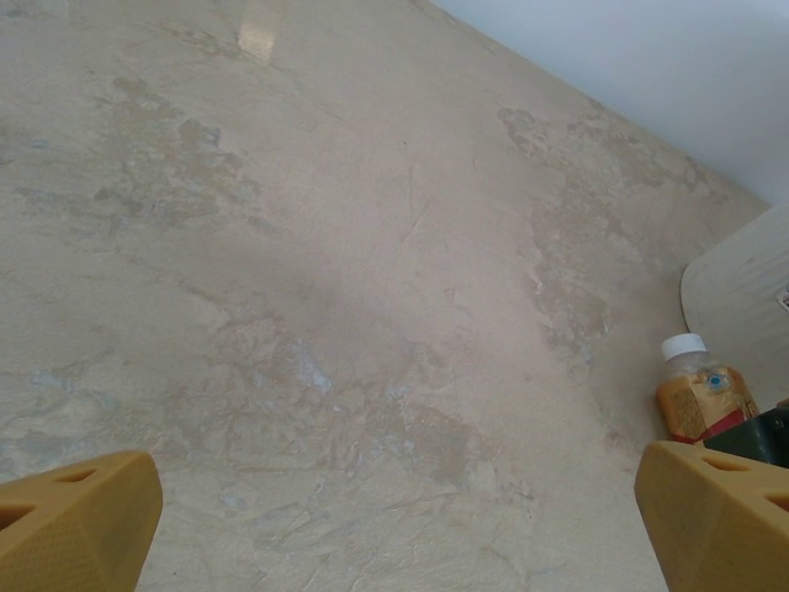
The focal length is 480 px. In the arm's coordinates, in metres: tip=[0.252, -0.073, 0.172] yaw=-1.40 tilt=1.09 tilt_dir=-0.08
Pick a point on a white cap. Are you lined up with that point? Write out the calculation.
White cap: at (681, 344)
Going straight down, the gripper lands at: (235, 544)
Gap right in the picture ≈ 0.318 m
Gap up in the picture ≈ 0.155 m
Picture right, in the arm's axes = (cos(yaw), sin(yaw)) = (cos(-1.40), sin(-1.40)) = (0.170, -0.985)
Picture up, in the arm's axes = (-sin(yaw), cos(yaw)) = (0.985, 0.170)
Move = gap right × picture right + gap up × picture up = 0.318 × (0.170, -0.985) + 0.155 × (0.985, 0.170) = (0.207, -0.287) m
Target = tip + move = (0.252, -0.073) + (0.207, -0.287) = (0.459, -0.360) m
Length of the move = √(0.207² + (-0.287)²) = 0.354 m
Lined up (within 0.02 m)? 0.354 ≥ 0.02, so no
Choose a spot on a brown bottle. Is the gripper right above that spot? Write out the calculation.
Brown bottle: at (705, 397)
Going straight down, the gripper lands at: (235, 544)
Gap right in the picture ≈ 0.308 m
Gap up in the picture ≈ 0.105 m
Picture right, in the arm's axes = (cos(yaw), sin(yaw)) = (cos(-1.40), sin(-1.40)) = (0.170, -0.985)
Picture up, in the arm's axes = (-sin(yaw), cos(yaw)) = (0.985, 0.170)
Move = gap right × picture right + gap up × picture up = 0.308 × (0.170, -0.985) + 0.105 × (0.985, 0.170) = (0.156, -0.286) m
Target = tip + move = (0.252, -0.073) + (0.156, -0.286) = (0.408, -0.359) m
Length of the move = √(0.156² + (-0.286)²) = 0.326 m
Lined up (within 0.02 m)? 0.326 ≥ 0.02, so no
